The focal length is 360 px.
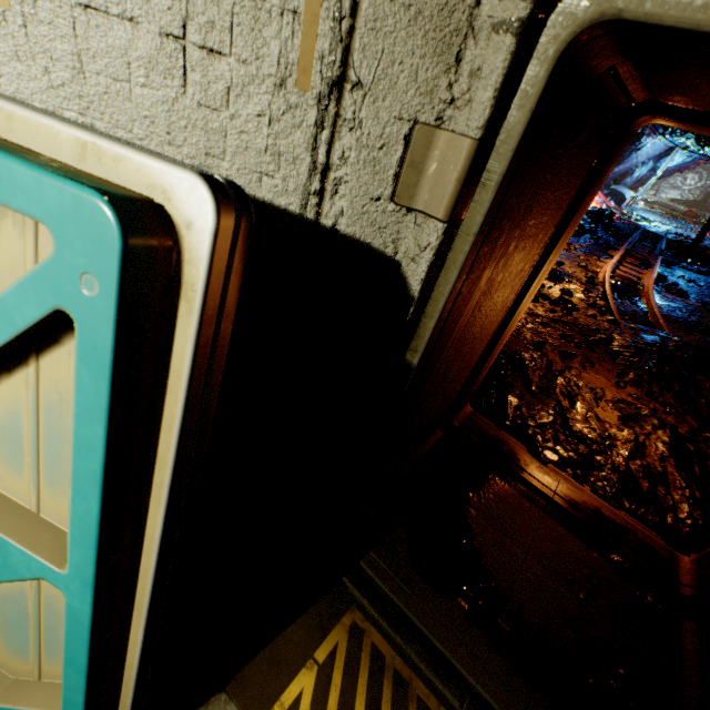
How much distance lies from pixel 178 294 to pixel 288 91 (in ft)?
1.82

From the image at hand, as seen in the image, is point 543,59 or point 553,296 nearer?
point 543,59

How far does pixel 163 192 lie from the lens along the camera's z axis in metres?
0.59

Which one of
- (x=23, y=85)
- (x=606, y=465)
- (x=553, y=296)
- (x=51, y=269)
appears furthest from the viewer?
(x=553, y=296)

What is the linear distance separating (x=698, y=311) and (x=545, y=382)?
6468 mm

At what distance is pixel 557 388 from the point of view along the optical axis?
381 cm

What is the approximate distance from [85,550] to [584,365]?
4.90 m

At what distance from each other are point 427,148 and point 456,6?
0.82ft

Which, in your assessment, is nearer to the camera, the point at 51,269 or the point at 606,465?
the point at 51,269

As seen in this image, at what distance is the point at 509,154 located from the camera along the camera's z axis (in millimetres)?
875

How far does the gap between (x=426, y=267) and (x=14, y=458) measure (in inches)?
45.7

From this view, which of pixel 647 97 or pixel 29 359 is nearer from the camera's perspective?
pixel 29 359

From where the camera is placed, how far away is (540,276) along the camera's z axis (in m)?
2.35

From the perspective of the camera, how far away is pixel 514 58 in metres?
0.74

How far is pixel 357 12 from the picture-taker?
732 millimetres

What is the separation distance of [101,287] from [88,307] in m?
0.05

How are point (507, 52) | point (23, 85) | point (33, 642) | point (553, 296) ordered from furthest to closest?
1. point (553, 296)
2. point (33, 642)
3. point (23, 85)
4. point (507, 52)

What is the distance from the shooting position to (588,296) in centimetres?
647

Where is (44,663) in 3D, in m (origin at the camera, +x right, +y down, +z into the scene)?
(-1.02, 1.01, 1.17)

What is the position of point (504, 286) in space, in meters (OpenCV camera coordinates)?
(0.80, -0.37, 1.91)

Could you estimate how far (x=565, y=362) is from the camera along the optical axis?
4328mm

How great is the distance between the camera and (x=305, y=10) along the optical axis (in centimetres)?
73

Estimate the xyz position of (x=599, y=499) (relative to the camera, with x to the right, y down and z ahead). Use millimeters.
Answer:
(1941, 1149, 2816)
